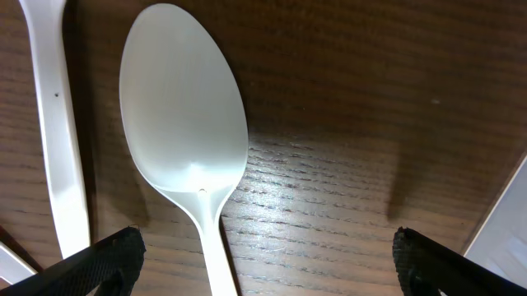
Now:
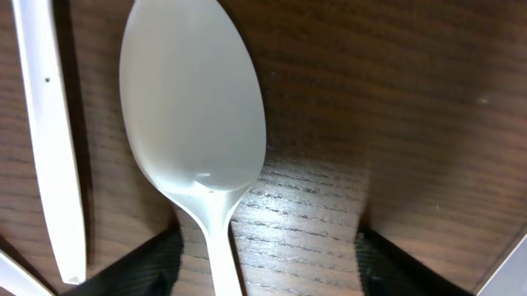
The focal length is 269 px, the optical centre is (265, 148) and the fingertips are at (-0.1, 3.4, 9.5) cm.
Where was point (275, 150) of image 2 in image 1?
[257, 150]
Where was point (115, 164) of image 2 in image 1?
[116, 168]
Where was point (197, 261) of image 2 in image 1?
[192, 255]
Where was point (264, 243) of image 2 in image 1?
[253, 236]
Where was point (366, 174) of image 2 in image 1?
[340, 169]
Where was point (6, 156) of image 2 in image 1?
[18, 163]
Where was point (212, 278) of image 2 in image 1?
[206, 272]
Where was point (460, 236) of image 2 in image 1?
[430, 222]
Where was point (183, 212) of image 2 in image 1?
[178, 209]
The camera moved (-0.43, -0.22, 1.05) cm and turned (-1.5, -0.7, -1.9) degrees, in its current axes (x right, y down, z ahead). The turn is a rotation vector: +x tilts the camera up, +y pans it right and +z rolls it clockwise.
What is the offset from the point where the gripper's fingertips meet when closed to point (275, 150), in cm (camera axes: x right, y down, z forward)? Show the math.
Same point in image 1: (257, 150)
Lens distortion: small
Without the rotation = (257, 150) rotated by (1.5, 0.7, 1.9) degrees = (260, 143)
Shift in x = 260 - 275 = -15 px
Pixels from centre = 260 - 265 = -5 px
Depth = (focal length * move right - pixels from centre * move ahead) / shift = (269 * (-0.43) - (-5) * 1.05) / (-15) = (-115.67 - (-5.25)) / (-15) = -110.42 / (-15) = 7.4 cm
Right of the camera = (x - centre x) * depth / focal length = (275 - 265) * 7.4 / 269 = 0.3 cm
Down from the camera = (y - centre y) * depth / focal length = (150 - 148) * 7.4 / 269 = 0.1 cm
Offset = (right, down, depth) - fingertips = (0.3, 0.1, 7.4) - (-0.1, 3.4, 9.5) = (0.4, -3.3, -2.1) cm
Would the fingertips close on that exact spot? no
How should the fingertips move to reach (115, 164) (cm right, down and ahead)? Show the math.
Same point in image 1: (116, 168)
Lens distortion: small
Without the rotation = (116, 168) rotated by (1.5, 0.7, 1.9) degrees = (120, 156)
Shift in y = 156 - 164 = -8 px, too small to triangulate
Depth ~ 8.0 cm
Right of the camera = (x - centre x) * depth / focal length = (115 - 265) * 8.0 / 269 = -4.5 cm
Down from the camera = (y - centre y) * depth / focal length = (164 - 148) * 8.0 / 269 = 0.5 cm
Offset = (right, down, depth) - fingertips = (-4.5, 0.5, 8.0) - (-0.1, 3.4, 9.5) = (-4.4, -2.9, -1.5) cm
Would the fingertips close on that exact spot? no
